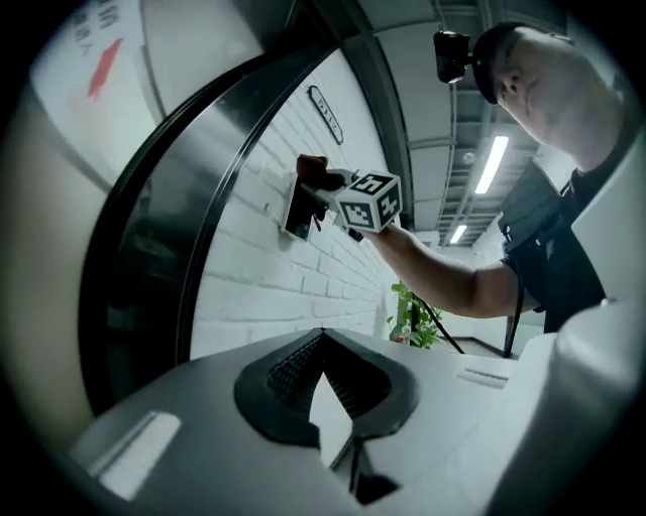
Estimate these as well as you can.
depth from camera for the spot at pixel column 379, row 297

About 122.2 centimeters.

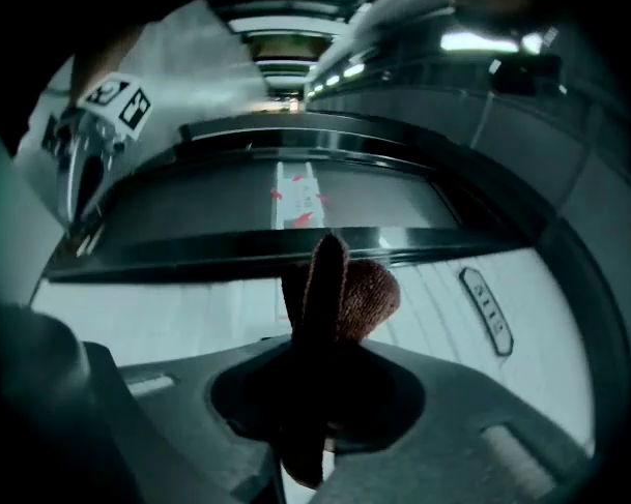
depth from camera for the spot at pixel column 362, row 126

About 195.4 centimeters.

